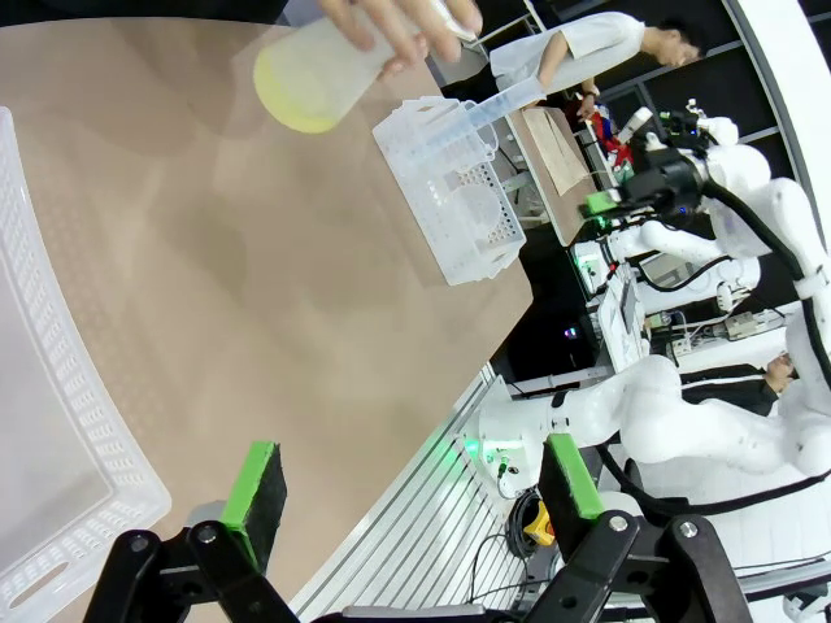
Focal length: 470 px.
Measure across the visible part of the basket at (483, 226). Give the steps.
Physical size ≈ 29.2 cm
Edges: (417, 100), (502, 269)
Size in the image = √((502 − 417)² + (269 − 100)²) = 189 px
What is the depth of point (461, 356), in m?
0.69
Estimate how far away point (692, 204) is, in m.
0.56
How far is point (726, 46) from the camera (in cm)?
328.0
